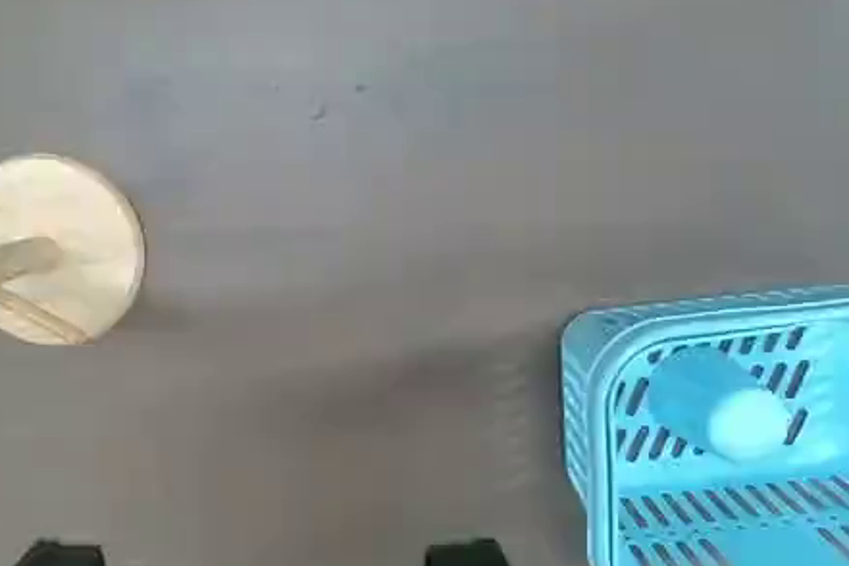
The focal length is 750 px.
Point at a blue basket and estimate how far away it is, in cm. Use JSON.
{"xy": [599, 478], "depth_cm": 46.8}
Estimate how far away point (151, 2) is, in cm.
54.7
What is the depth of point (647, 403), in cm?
60.3
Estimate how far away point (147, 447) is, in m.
0.625
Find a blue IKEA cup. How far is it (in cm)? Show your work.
Position in the image: (720, 411)
Edge pixels: (659, 366), (778, 450)
Apparent size = sqrt((778 - 659)**2 + (450 - 366)**2) = 146 px
Real size ~ 10.7 cm
Depth = focal length * real size / apparent size = 750 * 10.7 / 146 = 55.0 cm
